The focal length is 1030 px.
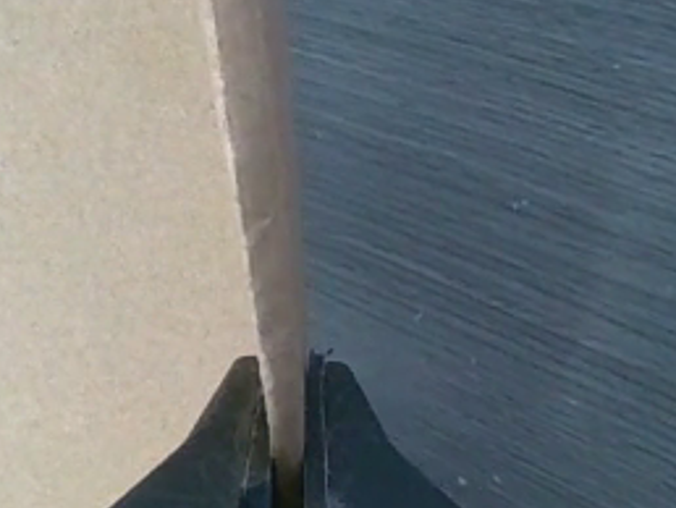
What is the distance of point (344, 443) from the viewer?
4.20 inches

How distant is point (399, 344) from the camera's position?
32.1cm

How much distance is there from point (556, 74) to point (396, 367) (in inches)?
4.03

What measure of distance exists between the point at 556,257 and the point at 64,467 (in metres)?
0.158

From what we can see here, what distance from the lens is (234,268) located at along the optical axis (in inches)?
6.38

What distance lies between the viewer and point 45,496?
184mm

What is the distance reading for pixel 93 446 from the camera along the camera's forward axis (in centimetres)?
17.8

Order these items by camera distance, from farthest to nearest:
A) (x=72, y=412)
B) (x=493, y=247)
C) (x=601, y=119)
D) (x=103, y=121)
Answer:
(x=493, y=247), (x=601, y=119), (x=72, y=412), (x=103, y=121)

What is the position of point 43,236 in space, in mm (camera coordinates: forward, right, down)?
(163, -47, -3)

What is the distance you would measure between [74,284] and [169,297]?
16mm

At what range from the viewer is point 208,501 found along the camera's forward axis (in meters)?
0.091

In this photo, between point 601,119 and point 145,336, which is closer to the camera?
point 145,336

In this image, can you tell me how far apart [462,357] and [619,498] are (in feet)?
0.195

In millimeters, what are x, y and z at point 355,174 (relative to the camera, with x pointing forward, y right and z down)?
(325, 5, -25)

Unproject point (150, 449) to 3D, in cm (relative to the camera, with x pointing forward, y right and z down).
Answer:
(17.7, -3.2, 3.4)

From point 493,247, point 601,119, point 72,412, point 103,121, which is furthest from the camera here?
point 493,247

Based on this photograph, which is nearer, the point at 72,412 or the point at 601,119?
the point at 72,412

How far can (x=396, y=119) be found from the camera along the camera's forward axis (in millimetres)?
314

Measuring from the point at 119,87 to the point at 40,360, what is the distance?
50 mm

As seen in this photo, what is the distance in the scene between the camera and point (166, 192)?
15.8 centimetres

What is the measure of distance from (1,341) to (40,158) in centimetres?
3.4

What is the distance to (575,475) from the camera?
29.2 cm
